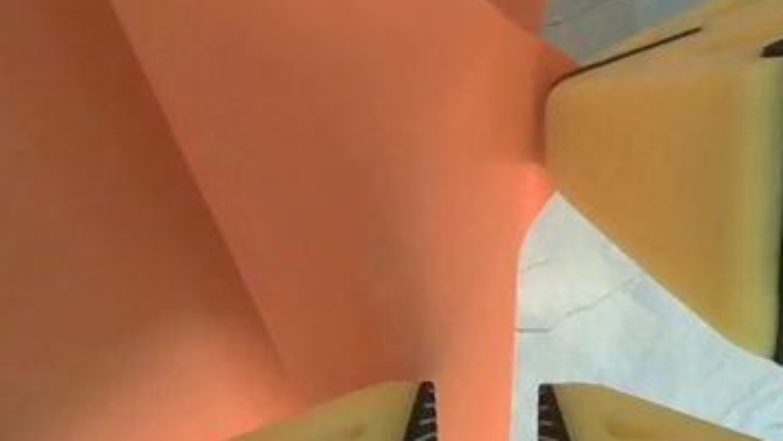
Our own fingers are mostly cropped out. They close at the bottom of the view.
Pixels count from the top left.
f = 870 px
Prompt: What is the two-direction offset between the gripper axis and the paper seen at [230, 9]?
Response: 3.0 cm to the left; 3.8 cm up

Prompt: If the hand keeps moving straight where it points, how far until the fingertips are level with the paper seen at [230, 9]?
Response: 2.7 cm

